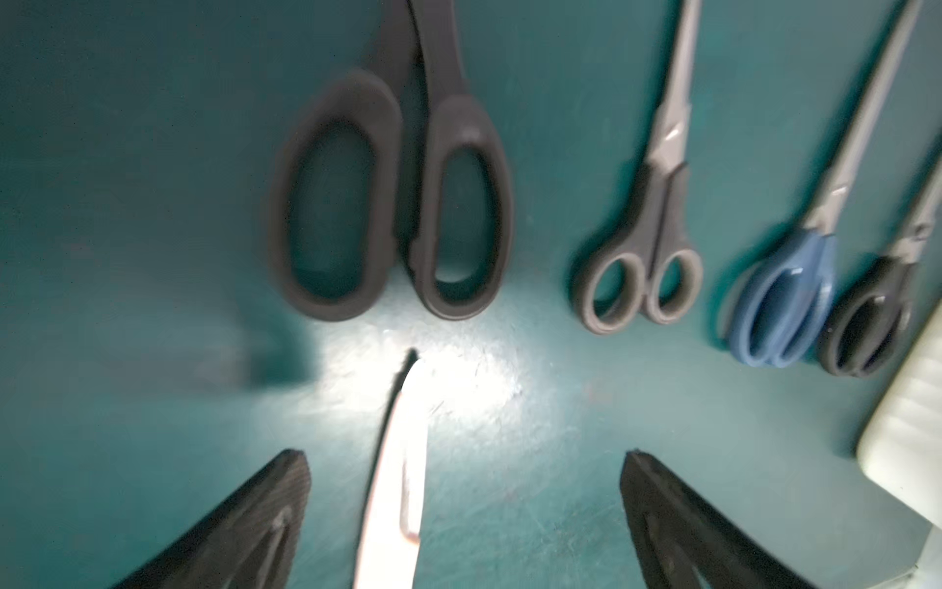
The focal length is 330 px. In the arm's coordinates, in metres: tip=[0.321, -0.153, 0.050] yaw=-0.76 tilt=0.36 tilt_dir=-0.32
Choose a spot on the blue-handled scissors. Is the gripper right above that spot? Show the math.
Blue-handled scissors: at (786, 297)
Spot straight below the gripper: (435, 391)
Error right in the image ~ 0.182 m
Error up in the image ~ 0.019 m
Image right, in the arm's axes = (cos(yaw), sin(yaw)) = (cos(-0.76), sin(-0.76)) = (0.725, -0.689)
Image up, in the arm's axes = (-sin(yaw), cos(yaw)) = (0.689, 0.725)
Move = error right * image right + error up * image up = 0.182 * (0.725, -0.689) + 0.019 * (0.689, 0.725) = (0.145, -0.112) m
New position = tip + move = (0.321, -0.153) + (0.145, -0.112) = (0.466, -0.265) m
Distance to move = sqrt(0.145**2 + (-0.112)**2) = 0.183 m
Lined up (within 0.02 m)? 0.183 >= 0.02, so no
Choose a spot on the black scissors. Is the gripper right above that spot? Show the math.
Black scissors: at (361, 101)
Spot straight below the gripper: (435, 391)
Error right in the image ~ -0.019 m
Error up in the image ~ 0.094 m
Image right, in the arm's axes = (cos(yaw), sin(yaw)) = (cos(-0.76), sin(-0.76)) = (0.725, -0.689)
Image up, in the arm's axes = (-sin(yaw), cos(yaw)) = (0.689, 0.725)
Move = error right * image right + error up * image up = -0.019 * (0.725, -0.689) + 0.094 * (0.689, 0.725) = (0.051, 0.081) m
New position = tip + move = (0.321, -0.153) + (0.051, 0.081) = (0.372, -0.072) m
Distance to move = sqrt(0.051**2 + 0.081**2) = 0.096 m
Lined up (within 0.02 m)? 0.096 >= 0.02, so no
